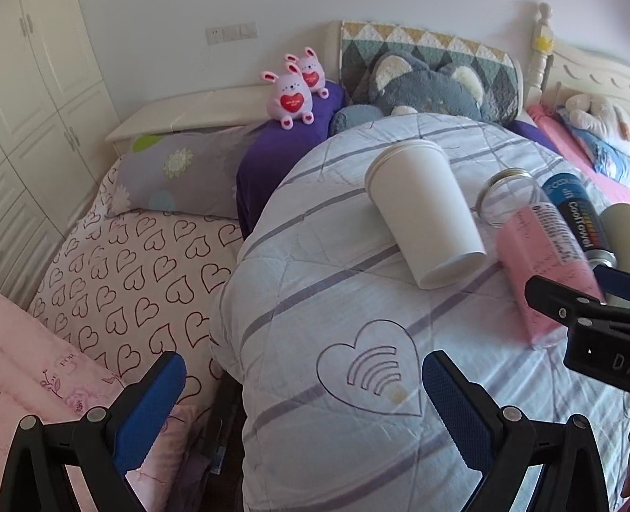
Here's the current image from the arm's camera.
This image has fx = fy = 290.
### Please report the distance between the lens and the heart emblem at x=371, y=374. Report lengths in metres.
0.160 metres

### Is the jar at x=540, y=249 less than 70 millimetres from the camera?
No

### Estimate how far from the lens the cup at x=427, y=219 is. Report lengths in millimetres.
173 millimetres

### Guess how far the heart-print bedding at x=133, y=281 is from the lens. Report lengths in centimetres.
74.6 centimetres

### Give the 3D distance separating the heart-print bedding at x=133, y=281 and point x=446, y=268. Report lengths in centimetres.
86.5 centimetres

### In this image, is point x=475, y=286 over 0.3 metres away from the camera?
No

